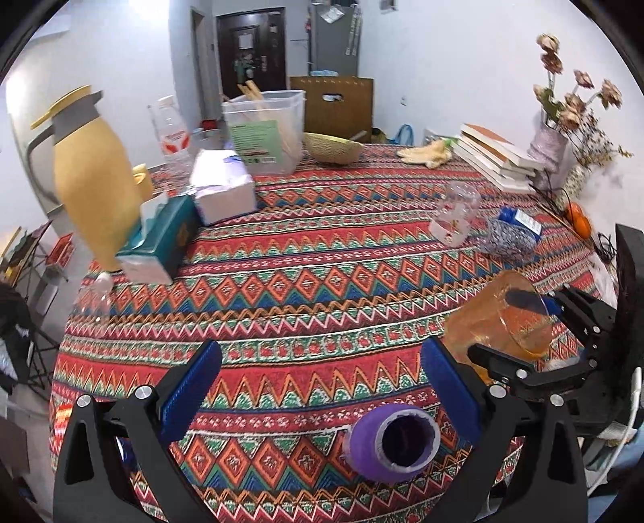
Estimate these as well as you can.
The depth of the surface at (296, 301) is 29.8 cm.
A string stretched from the surface at (447, 106) to the surface at (207, 252) would measure 155.1 cm.
Checking the surface at (370, 206) against the surface at (261, 355), the farther from the camera turns out to be the surface at (370, 206).
The z-distance from the camera to the surface at (207, 252) is 35.1 cm.
Between the surface at (302, 403) and the surface at (452, 279), the one closer to the camera is the surface at (302, 403).
The depth of the surface at (447, 106) is 110.6 cm.
The distance separating the surface at (261, 355) and the surface at (296, 301) is roughly 7.9 cm.
distance from the surface at (302, 403) to the surface at (452, 279) is roughly 26.1 cm
